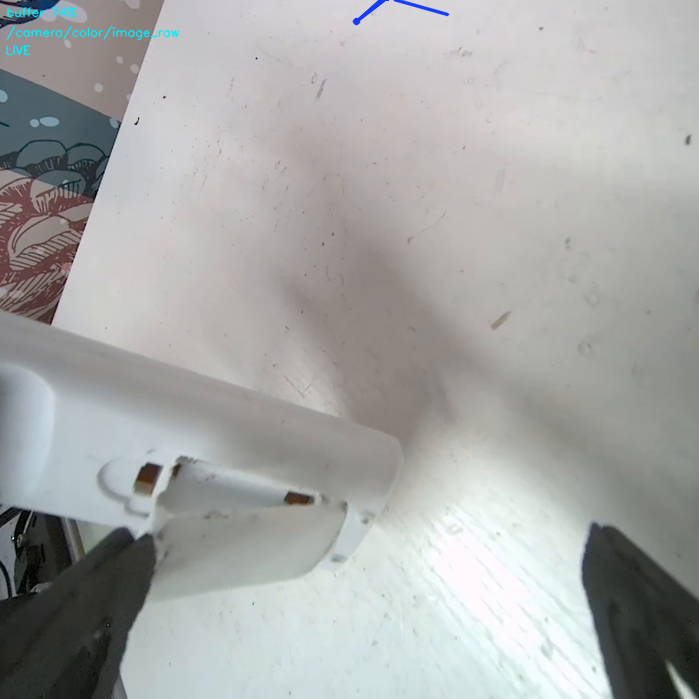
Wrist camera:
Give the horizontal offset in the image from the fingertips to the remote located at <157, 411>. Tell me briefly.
Best guess: 5 centimetres left.

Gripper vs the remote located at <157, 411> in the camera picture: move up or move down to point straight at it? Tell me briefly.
That's a move up.

